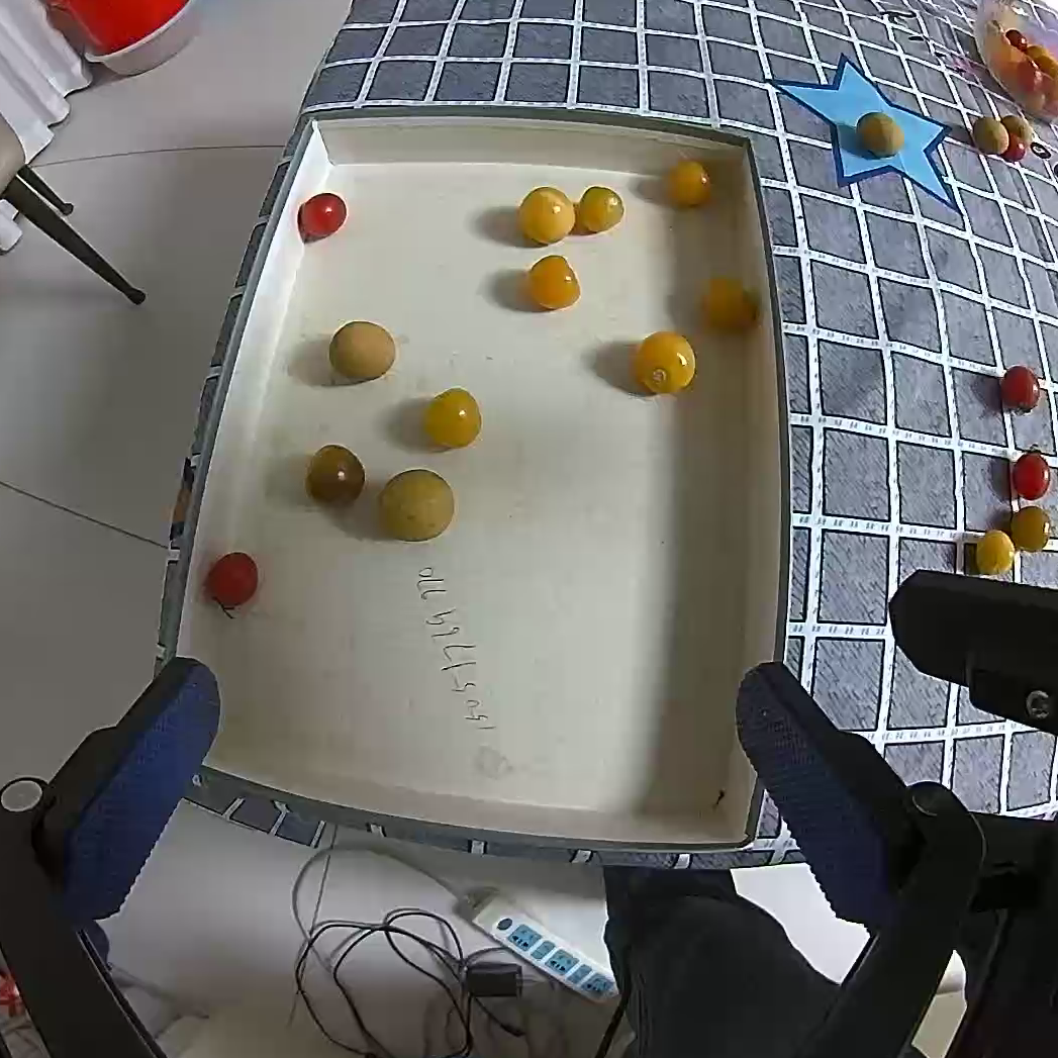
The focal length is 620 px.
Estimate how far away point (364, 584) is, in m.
0.227
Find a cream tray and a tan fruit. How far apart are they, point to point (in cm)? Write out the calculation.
Cream tray: at (267, 270), depth ≈ 24.3 cm
Tan fruit: at (360, 351), depth ≈ 23.1 cm
Difference in the image plane ≈ 6.0 cm
Depth difference = 24.3 − 23.1 = 1.2 cm
Total distance = √(difference in the image plane² + depth difference²) = √(6.0² + 1.2²) = 6.1 cm
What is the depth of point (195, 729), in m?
0.092
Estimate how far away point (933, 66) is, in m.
0.278
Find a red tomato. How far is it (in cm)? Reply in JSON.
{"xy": [322, 214], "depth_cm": 25.8}
